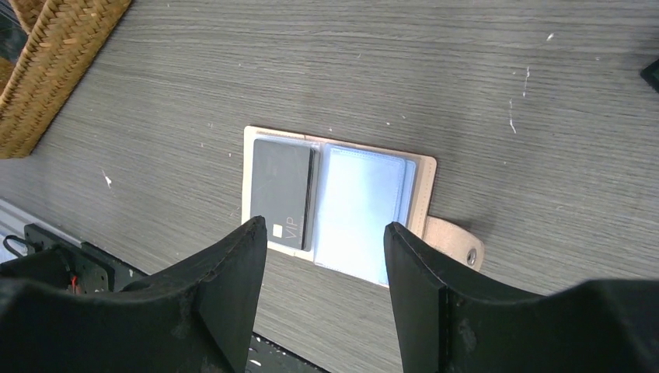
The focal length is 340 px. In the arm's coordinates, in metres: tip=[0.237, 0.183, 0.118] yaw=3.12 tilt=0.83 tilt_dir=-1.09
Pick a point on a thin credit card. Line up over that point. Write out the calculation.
Thin credit card: pixel (284, 161)
Spot straight below the gripper: (391, 190)
Error right in the picture ≈ -0.087 m
Error up in the picture ≈ 0.016 m
Picture right, in the arm's axes = (cos(yaw), sin(yaw)) = (cos(3.12), sin(3.12)) = (-1.000, 0.022)
Picture up, in the arm's axes = (-sin(yaw), cos(yaw)) = (-0.022, -1.000)
Move = error right × picture right + error up × picture up = -0.087 × (-1.000, 0.022) + 0.016 × (-0.022, -1.000) = (0.087, -0.018) m
New position = tip + move = (0.237, 0.183) + (0.087, -0.018) = (0.324, 0.165) m
Length of the move = √(0.087² + (-0.018)²) = 0.089 m
Lined up already (within 0.02 m)? 0.089 ≥ 0.02, so no
